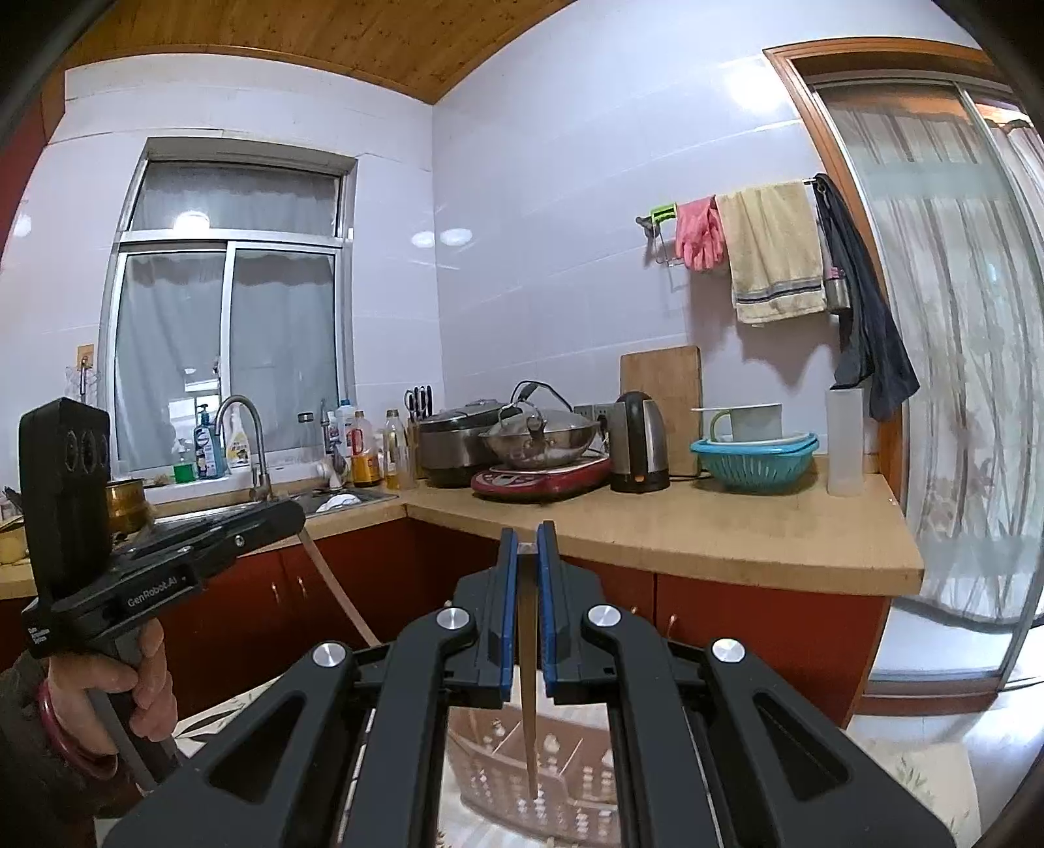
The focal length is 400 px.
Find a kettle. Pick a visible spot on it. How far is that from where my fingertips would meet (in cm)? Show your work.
Where the fingertips would meet: pixel (529, 549), depth ≈ 12.9 cm
Kettle: pixel (636, 422), depth ≈ 86.1 cm
Ahead = object depth − fingertip depth = 86.1 − 12.9 = 73.2 cm
Right of the fingertips ≈ 24.2 cm
Down from the fingertips ≈ -7.5 cm
Total distance = √(ahead² + right² + down²) = √(73.2² + 24.2² + (-7.5)²) = 77.5 cm
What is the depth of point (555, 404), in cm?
136.9
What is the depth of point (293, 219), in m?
1.447
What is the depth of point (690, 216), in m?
0.852
